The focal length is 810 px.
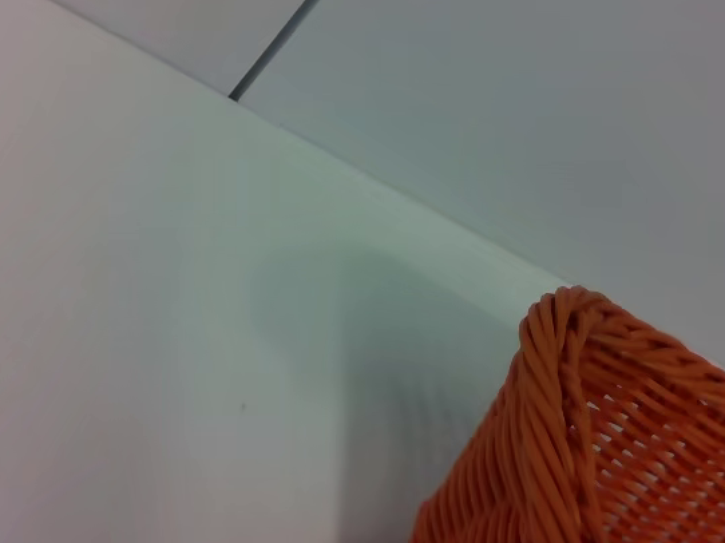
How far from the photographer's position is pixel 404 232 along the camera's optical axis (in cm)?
38.8

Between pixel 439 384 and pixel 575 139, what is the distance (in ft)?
0.43

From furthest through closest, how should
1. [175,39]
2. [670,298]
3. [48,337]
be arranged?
1. [670,298]
2. [175,39]
3. [48,337]

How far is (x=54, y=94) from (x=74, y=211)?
0.05 m

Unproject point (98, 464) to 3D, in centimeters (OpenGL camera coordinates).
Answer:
(-7.1, -5.2, -22.1)

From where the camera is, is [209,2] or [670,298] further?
[670,298]

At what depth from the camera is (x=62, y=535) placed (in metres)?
0.20

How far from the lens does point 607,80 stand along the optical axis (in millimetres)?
347

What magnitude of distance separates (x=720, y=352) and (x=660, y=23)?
27.0cm

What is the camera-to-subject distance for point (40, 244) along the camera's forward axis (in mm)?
248

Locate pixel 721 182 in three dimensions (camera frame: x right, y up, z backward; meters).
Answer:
(0.173, 0.043, -0.397)

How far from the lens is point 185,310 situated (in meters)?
0.27

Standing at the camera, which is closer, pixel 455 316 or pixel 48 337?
pixel 48 337

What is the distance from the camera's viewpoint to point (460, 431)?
1.089ft

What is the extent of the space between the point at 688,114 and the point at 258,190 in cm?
19.1

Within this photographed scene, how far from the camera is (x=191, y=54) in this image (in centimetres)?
33.4

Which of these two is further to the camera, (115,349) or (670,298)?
(670,298)

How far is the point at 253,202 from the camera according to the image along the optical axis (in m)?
0.33

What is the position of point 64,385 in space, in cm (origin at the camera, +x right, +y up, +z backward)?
(-8.3, -3.2, -22.8)

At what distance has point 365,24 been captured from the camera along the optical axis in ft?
1.06

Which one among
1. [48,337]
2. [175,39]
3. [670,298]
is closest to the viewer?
[48,337]

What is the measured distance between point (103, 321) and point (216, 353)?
40 mm

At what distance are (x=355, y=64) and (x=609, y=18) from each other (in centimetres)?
10.2
